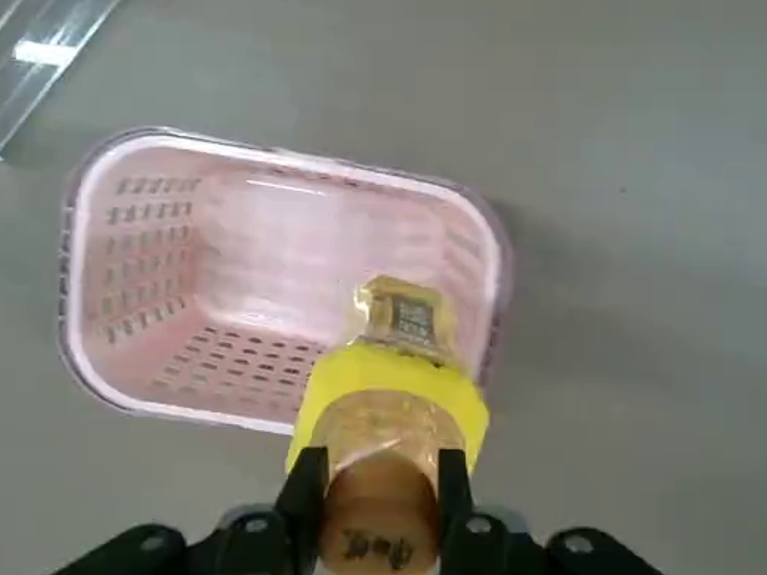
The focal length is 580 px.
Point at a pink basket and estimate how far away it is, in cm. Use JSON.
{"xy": [216, 257], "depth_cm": 55.0}
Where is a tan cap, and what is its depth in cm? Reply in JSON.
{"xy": [380, 509], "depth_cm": 13.6}
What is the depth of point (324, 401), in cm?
17.7
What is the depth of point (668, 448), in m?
0.613
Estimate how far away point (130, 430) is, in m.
0.589
